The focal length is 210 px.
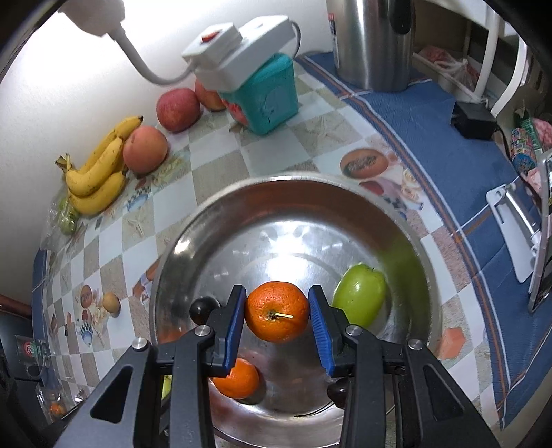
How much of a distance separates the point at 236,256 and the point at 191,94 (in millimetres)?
262

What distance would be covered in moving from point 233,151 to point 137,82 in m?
0.259

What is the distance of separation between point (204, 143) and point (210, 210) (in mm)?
139

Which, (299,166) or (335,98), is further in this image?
(335,98)

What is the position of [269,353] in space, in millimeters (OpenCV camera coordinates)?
(-5, 98, 159)

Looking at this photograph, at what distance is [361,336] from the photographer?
74 mm

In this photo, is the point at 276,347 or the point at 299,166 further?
the point at 299,166

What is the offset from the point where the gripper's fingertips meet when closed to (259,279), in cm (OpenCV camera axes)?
(-1.4, 0.0, 5.3)

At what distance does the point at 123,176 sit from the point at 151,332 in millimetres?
252

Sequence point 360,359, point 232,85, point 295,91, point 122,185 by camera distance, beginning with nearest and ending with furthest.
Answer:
point 360,359, point 232,85, point 295,91, point 122,185

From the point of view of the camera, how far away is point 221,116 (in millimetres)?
278

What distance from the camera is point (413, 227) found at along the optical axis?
0.161 m

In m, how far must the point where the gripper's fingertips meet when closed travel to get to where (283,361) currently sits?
0.072

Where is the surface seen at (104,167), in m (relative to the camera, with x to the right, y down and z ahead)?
(-0.269, -0.110, 0.240)

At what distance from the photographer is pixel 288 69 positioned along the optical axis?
17.3cm

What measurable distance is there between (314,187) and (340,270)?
0.234 ft

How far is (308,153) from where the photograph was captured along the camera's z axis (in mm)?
214

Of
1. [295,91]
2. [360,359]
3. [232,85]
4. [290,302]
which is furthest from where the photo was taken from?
[295,91]

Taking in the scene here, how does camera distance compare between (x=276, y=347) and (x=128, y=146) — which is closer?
(x=276, y=347)

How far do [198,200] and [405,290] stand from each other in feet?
0.729

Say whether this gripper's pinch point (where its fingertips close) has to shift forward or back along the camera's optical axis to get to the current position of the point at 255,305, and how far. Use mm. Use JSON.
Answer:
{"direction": "back", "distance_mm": 18}

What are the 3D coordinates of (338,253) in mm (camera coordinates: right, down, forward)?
(54, 14, 172)

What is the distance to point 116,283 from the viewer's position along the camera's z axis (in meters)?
0.223

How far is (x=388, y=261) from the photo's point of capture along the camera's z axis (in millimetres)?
150

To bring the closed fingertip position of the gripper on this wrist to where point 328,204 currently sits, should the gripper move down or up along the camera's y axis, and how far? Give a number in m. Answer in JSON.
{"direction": "up", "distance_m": 0.064}

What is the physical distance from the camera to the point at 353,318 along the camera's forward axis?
126 millimetres

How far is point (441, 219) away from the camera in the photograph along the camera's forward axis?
6.13 inches
